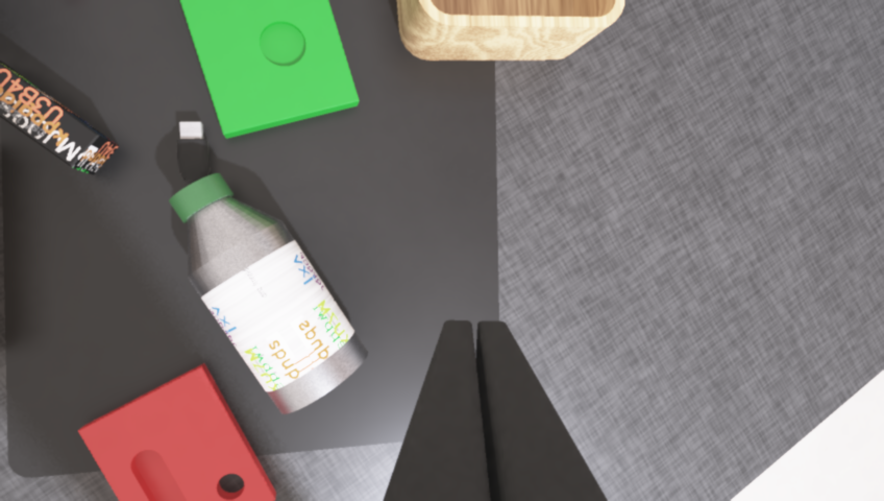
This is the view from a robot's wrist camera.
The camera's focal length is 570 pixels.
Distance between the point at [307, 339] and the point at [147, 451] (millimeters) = 126 millimetres
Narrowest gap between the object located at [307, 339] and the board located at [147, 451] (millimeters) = 28 millimetres
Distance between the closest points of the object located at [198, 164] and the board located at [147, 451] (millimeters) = 107 millimetres
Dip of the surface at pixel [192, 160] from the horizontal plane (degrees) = 0°
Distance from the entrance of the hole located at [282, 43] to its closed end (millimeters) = 4 millimetres
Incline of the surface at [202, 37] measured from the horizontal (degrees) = 0°
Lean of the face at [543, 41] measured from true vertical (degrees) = 0°
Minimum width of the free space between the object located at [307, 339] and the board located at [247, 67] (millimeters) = 27 millimetres
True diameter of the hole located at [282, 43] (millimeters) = 26 millimetres
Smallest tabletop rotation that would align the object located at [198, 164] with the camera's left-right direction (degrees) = 86°
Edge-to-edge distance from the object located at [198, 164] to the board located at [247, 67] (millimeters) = 10 millimetres
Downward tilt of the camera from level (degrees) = 76°
